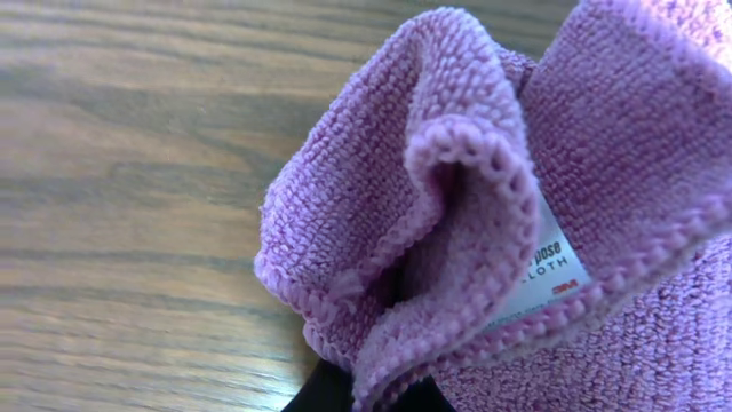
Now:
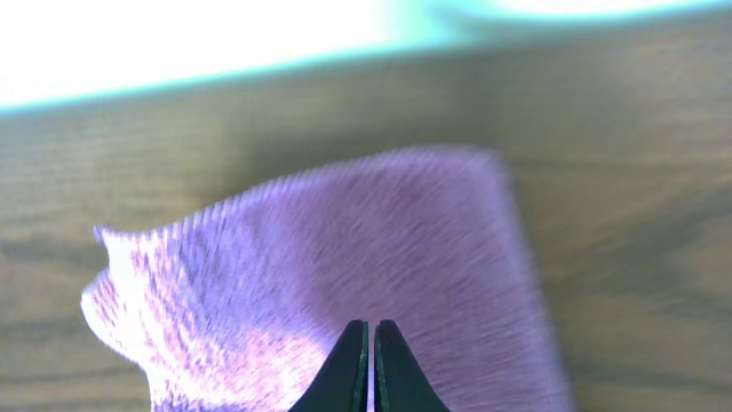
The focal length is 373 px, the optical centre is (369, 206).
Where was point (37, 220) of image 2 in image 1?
[29, 47]
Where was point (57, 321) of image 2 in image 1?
[52, 183]
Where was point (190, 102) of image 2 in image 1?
out of view
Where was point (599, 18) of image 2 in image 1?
out of view
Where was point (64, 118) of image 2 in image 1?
out of view
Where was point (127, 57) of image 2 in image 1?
out of view
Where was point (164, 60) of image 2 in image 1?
out of view
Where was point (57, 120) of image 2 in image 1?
out of view
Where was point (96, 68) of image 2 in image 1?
out of view
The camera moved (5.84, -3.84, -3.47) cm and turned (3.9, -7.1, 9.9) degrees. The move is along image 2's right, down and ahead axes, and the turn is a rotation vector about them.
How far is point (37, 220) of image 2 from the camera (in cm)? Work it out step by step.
Match in image 1: (29, 47)
Lens distortion: small
Corrected for the turn = (29, 47) rotated by (-3.9, 7.1, -9.9) degrees = (94, 139)
Parallax in y = 139 − 220 = -81 px
Pixels from centre = 139 − 206 = -67 px
Depth = (focal length × move down − pixels from centre × move ahead) / parallax = (373 × (-3.84) − (-67) × (-3.47)) / (-81) = (-1432.32 − 232.49) / (-81) = -1664.81 / (-81) = 20.6 cm
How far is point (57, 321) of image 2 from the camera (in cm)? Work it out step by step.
Match in image 1: (52, 183)
Lens distortion: small
Corrected for the turn = (52, 183) rotated by (-3.9, 7.1, -9.9) degrees = (126, 256)
Parallax in x = 126 − 57 = 69 px
Pixels from centre = 126 − 369 = -243 px
Depth = (focal length × move right − pixels from centre × move ahead) / parallax = (373 × 5.84 − (-243) × (-3.47)) / 69 = (2178.32 − 843.21) / 69 = 1335.11 / 69 = 19.3 cm
